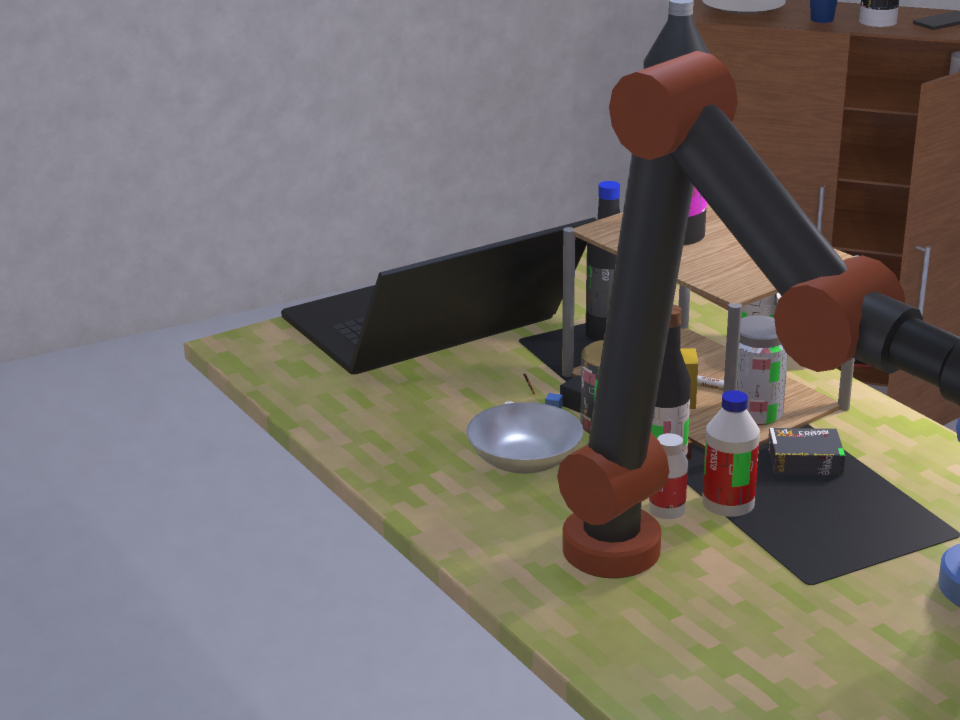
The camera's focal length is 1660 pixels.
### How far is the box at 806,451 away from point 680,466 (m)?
~0.20 m

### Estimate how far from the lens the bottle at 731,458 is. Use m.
~1.94 m

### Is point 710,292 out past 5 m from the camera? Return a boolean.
false

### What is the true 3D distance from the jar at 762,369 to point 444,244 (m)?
~2.85 m

